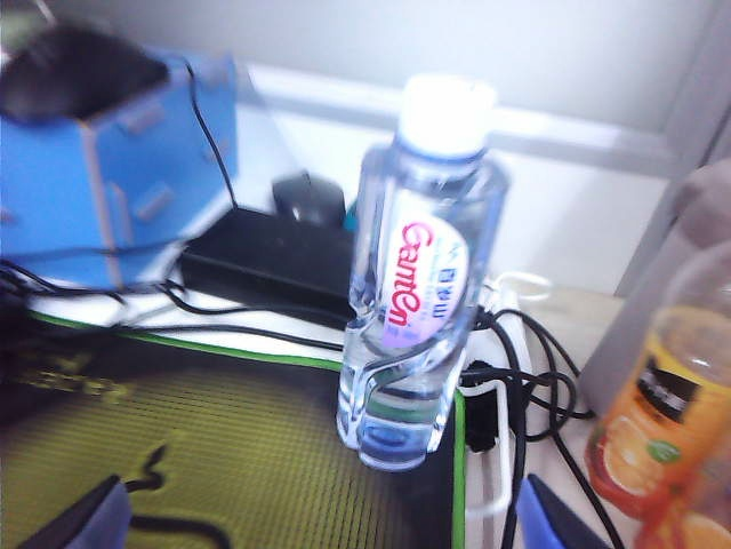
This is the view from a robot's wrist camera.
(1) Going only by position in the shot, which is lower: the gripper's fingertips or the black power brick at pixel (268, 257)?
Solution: the gripper's fingertips
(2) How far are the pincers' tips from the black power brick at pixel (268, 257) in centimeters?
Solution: 27.1
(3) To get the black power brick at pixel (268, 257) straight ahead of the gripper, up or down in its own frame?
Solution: down
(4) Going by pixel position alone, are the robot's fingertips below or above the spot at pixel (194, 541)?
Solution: above
